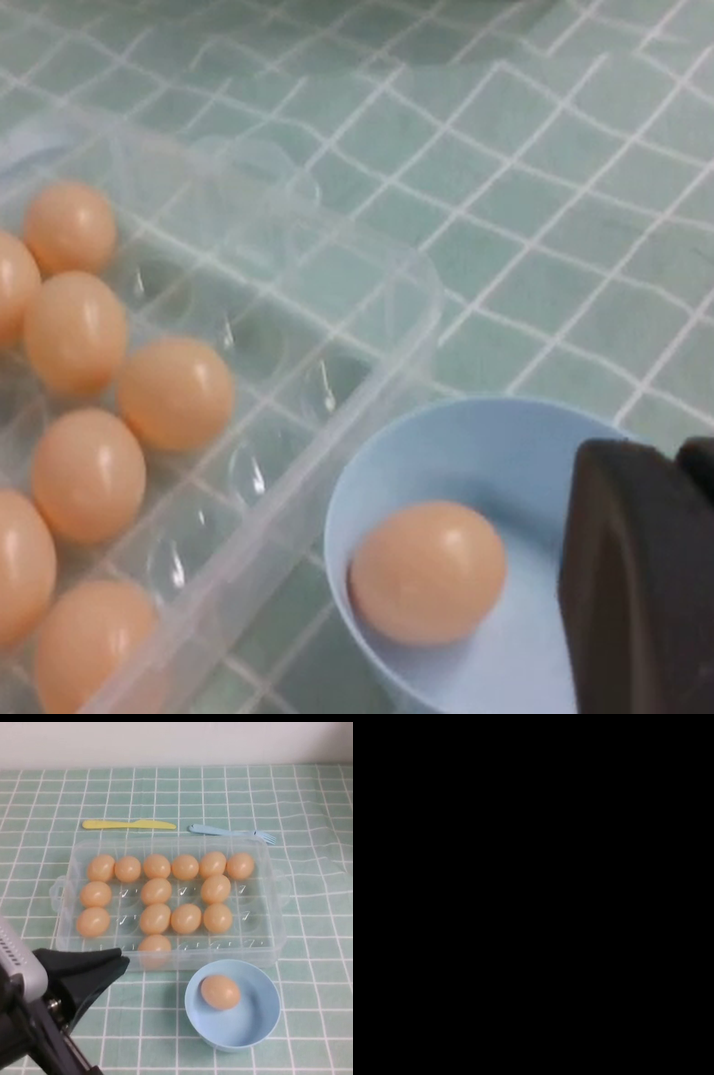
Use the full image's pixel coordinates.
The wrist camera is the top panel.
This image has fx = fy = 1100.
How wide is the egg located at (425, 574), for grasping purposes?
(A) 0.022 m
(B) 0.192 m
(C) 0.093 m
(D) 0.045 m
D
the egg located at (425, 574) or the box located at (374, 297) nearer to camera
(A) the egg
(B) the box
A
